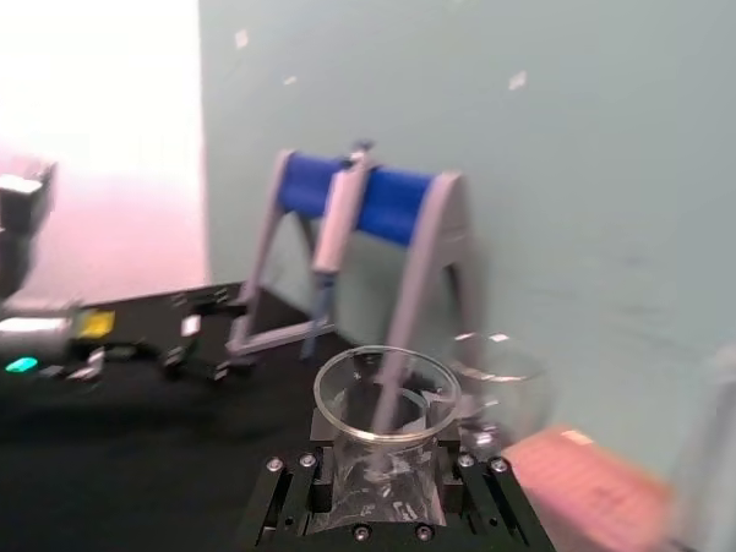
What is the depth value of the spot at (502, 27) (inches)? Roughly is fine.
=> 18 in
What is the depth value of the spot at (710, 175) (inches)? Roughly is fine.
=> 14 in
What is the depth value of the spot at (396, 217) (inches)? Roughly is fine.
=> 18 in
